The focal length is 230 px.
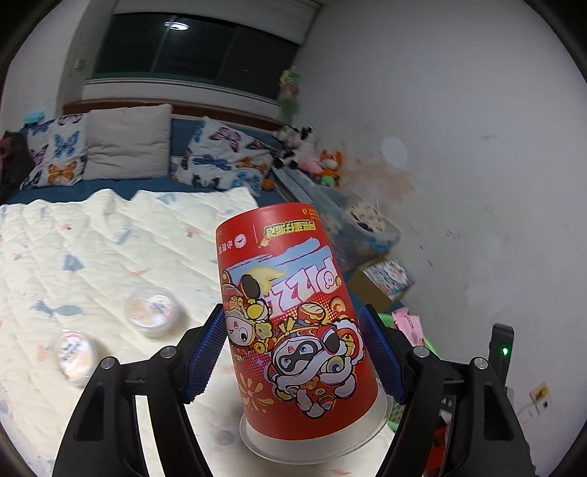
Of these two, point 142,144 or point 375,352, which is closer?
point 375,352

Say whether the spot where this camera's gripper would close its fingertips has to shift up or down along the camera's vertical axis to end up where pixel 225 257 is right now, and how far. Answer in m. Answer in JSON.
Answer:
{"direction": "up", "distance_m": 0.031}

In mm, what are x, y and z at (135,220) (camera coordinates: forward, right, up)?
(359, -305, 56)

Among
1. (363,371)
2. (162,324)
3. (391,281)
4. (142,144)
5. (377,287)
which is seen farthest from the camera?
(142,144)

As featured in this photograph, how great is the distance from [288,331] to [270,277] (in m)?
0.022

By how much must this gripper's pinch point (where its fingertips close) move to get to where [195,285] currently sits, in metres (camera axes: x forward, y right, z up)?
(0.180, -0.144, -0.018)

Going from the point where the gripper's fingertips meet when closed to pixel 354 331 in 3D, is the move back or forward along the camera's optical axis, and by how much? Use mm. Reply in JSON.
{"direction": "back", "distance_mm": 40}

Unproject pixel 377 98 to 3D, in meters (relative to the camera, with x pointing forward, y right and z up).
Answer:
(1.067, 0.509, 0.905)

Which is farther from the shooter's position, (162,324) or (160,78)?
(160,78)

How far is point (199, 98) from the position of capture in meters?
1.621

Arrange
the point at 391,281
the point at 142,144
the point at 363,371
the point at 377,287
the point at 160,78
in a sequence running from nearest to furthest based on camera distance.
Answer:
the point at 363,371 < the point at 377,287 < the point at 391,281 < the point at 142,144 < the point at 160,78

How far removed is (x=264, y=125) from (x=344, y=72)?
821 millimetres

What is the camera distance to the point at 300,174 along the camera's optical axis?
1.418 meters

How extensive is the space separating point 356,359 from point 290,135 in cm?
169.0

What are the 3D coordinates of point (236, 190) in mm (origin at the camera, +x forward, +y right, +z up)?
(560, -145, 152)

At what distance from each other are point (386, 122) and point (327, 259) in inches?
51.10

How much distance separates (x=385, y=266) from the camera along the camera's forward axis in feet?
3.323

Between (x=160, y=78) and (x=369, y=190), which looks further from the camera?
(x=160, y=78)

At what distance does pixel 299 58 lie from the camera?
1702 mm

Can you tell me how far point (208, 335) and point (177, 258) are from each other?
293mm

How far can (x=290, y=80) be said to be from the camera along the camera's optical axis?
135.3 centimetres

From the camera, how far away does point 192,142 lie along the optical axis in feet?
4.054

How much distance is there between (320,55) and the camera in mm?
1441

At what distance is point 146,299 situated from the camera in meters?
0.225

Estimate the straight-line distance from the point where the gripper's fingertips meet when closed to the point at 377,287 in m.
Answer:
0.804

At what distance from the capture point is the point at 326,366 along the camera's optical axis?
0.260 ft

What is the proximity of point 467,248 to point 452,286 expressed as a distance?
178mm
